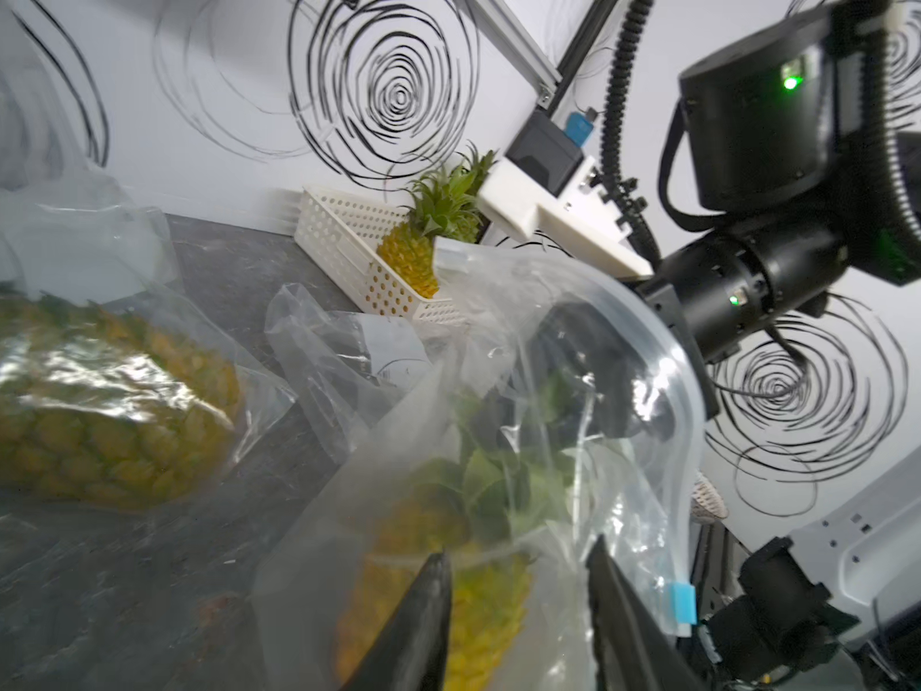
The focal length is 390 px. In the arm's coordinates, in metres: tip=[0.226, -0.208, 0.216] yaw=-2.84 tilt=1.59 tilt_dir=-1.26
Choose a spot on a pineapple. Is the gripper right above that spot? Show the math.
Pineapple: pixel (103, 409)
Going straight down, the gripper lands: below the image
Offset right in the image ~ -0.157 m
Offset up in the image ~ 0.093 m
Image right, in the arm's axes = (cos(yaw), sin(yaw)) = (cos(-2.84), sin(-2.84)) = (-0.955, -0.297)
Image up, in the arm's axes = (-sin(yaw), cos(yaw)) = (0.297, -0.955)
Move = offset right * image right + offset up * image up = -0.157 * (-0.955, -0.297) + 0.093 * (0.297, -0.955) = (0.178, -0.042) m
New position = tip + move = (0.226, -0.208) + (0.178, -0.042) = (0.404, -0.250) m
Length of the move = sqrt(0.178**2 + (-0.042)**2) = 0.183 m
Lined up (within 0.02 m)? 0.183 >= 0.02, so no
